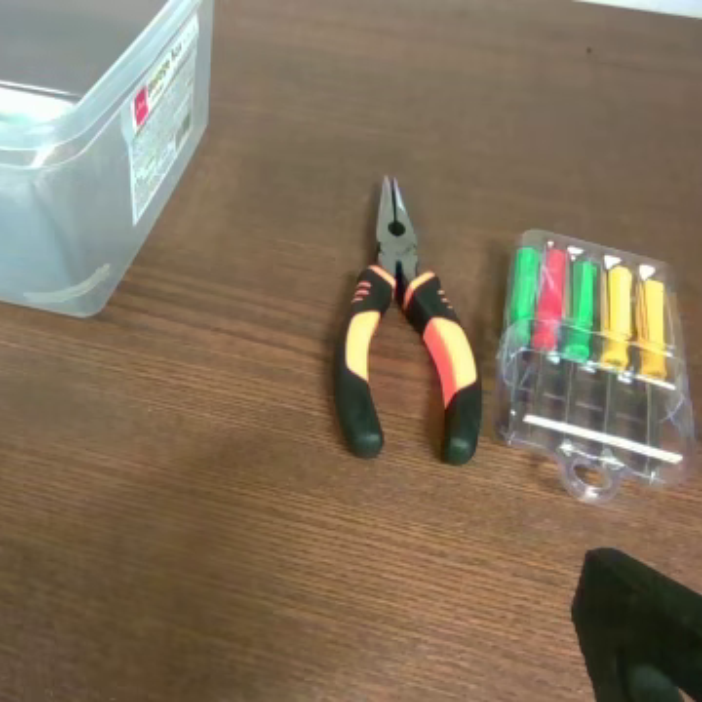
Estimate the gripper-frame move that brings the fingertips to the white label at pixel [162, 100]. (in cm)
Answer: Left: 4.5 cm, up: 5.6 cm, forward: 21.2 cm
does the gripper need to shift right to line up with the container at pixel [595, 410]
(Y/N)
Answer: Y
Along the gripper's forward direction, how far do the fingertips have left to the container at pixel [595, 410] (cm)?
Answer: 13.9 cm
